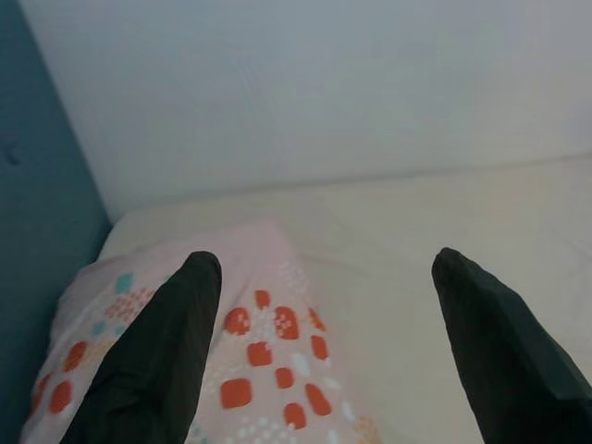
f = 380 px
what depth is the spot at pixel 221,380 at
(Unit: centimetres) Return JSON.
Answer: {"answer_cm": 35.5}
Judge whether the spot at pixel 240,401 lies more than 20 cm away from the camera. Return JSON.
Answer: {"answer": true}
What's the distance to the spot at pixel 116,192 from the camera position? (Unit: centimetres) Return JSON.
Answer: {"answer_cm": 84.9}
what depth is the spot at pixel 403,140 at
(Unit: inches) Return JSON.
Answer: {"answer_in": 35.5}
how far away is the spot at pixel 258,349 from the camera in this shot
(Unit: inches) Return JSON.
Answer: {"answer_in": 15.3}
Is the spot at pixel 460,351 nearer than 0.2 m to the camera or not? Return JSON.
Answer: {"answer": true}
